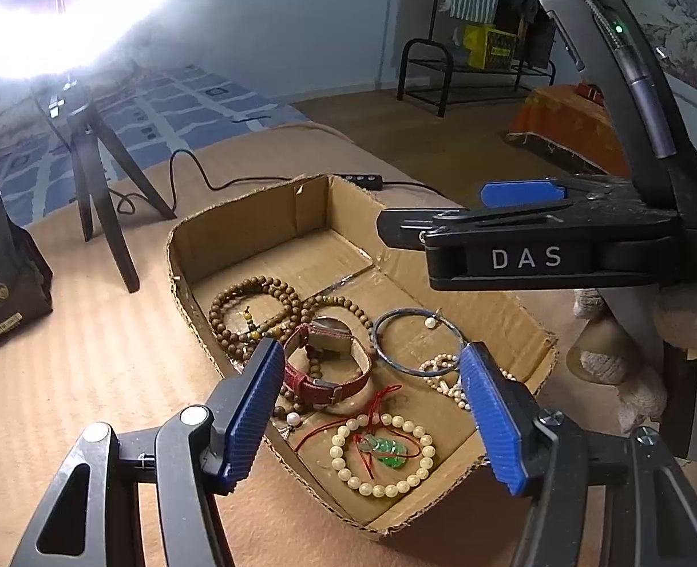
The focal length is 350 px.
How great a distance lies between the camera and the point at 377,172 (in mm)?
476

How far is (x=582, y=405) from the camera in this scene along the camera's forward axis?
0.743ft

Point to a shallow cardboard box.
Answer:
[186,268]

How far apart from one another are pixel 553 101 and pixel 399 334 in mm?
1474

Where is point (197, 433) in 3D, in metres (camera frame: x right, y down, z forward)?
(-0.036, 0.036, 0.073)

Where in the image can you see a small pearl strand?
[443, 377]

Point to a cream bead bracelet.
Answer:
(383, 454)

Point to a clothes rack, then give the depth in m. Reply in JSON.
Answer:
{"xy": [448, 70], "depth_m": 1.451}

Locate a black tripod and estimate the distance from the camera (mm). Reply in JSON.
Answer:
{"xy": [100, 193], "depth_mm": 259}

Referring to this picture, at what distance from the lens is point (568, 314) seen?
296mm

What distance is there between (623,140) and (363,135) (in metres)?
1.424

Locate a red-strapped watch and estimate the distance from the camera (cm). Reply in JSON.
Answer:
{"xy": [332, 359], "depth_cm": 25.1}

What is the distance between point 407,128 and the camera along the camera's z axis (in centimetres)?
146.9

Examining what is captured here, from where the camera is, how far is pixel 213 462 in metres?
0.069

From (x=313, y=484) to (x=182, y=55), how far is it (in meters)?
1.662

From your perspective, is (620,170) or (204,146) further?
(620,170)

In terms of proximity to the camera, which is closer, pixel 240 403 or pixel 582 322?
pixel 240 403

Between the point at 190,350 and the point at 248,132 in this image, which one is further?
the point at 248,132

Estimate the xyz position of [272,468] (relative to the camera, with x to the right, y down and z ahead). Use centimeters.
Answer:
(-4.9, 11.7, 19.7)

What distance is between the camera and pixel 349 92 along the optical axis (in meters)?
1.852

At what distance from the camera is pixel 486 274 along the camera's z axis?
0.099m

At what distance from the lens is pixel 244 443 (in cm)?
7.9
